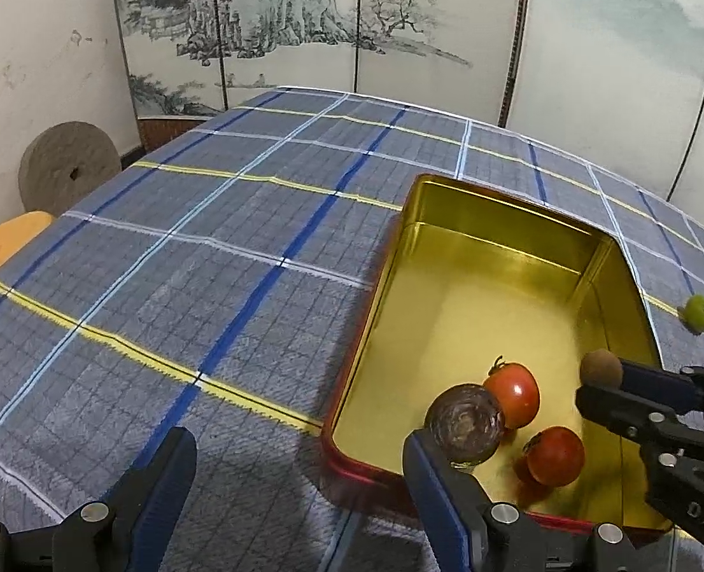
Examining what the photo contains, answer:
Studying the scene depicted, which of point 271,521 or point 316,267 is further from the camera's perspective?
point 316,267

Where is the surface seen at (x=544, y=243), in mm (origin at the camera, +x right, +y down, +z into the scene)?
(164, -39, 303)

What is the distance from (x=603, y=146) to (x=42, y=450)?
1115 mm

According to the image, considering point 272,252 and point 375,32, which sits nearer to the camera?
point 272,252

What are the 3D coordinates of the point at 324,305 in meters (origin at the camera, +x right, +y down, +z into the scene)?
(-0.018, 0.013, 0.249)

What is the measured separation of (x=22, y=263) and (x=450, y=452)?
367mm

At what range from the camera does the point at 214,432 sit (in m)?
0.178

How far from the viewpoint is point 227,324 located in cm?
23.1

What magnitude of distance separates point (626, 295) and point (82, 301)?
40.0 centimetres

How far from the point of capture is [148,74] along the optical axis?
1286mm

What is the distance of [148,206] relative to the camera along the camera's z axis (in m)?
0.327

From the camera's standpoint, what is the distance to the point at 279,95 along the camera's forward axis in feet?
1.975

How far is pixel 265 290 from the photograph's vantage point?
255mm

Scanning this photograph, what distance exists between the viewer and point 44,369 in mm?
187

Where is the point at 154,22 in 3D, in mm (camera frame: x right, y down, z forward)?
(-693, -1048, 1110)

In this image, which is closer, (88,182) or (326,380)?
(326,380)

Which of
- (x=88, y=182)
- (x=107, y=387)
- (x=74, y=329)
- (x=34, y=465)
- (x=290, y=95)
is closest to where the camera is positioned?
(x=34, y=465)

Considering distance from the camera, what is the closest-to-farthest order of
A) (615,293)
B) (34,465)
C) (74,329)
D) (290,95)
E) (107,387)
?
(34,465), (107,387), (74,329), (615,293), (290,95)

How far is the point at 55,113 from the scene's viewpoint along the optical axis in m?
1.090

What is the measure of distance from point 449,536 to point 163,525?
0.066 meters

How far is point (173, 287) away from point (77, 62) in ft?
5.148

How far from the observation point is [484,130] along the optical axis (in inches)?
21.92

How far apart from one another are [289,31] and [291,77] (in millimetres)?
165
